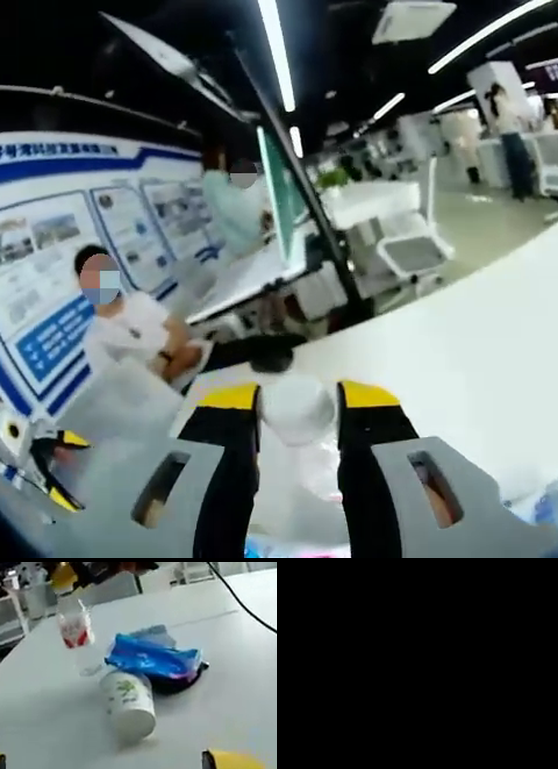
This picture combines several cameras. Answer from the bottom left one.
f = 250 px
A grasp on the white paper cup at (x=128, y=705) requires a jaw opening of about 0.055m.
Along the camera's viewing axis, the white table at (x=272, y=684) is 0.299m out.
